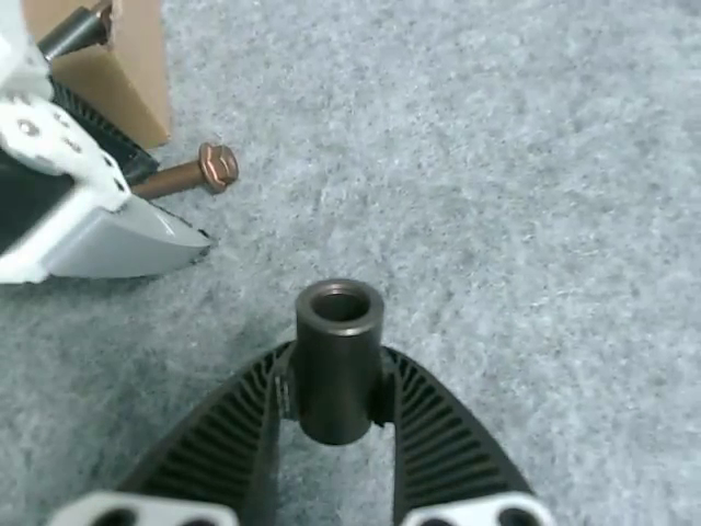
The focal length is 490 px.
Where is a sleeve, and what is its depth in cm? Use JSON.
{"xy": [337, 351], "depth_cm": 10.5}
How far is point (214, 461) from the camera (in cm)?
8.4
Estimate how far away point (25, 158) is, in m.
0.107
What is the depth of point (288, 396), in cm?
11.5
